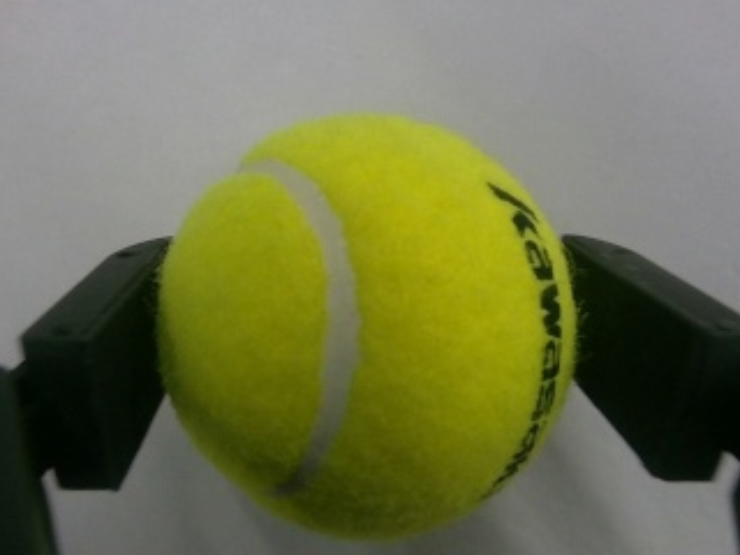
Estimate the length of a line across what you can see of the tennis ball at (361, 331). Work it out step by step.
True size ≈ 5.3 cm
Edges: (223, 470), (513, 180)
Apparent size = √((513 − 223)² + (470 − 180)²) = 410 px
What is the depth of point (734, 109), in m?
0.125
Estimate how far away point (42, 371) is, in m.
0.066
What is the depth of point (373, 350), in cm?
5.5
